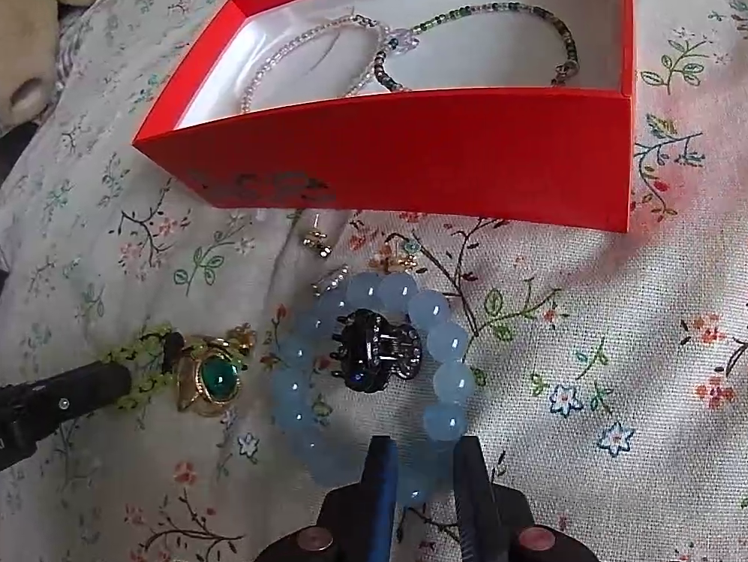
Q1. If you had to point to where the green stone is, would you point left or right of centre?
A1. left

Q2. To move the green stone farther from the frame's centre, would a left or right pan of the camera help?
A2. right

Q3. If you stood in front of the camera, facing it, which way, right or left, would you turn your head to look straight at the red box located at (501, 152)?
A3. left

